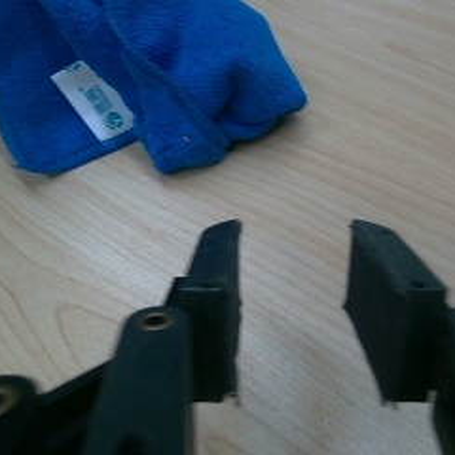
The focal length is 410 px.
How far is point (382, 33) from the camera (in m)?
0.25
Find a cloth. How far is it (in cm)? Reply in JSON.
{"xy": [184, 54], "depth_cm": 17.1}
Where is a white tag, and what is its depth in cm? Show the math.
Position in the image: (95, 99)
Edge pixels: (70, 66), (120, 133)
Span in the image = √((120 - 70)² + (133 - 66)²) = 84 px
Real span ≈ 3.8 cm
Depth = focal length · real span / span in the image = 410 · 3.8 / 84 = 18.5 cm
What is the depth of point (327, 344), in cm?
13.7
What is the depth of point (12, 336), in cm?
13.7
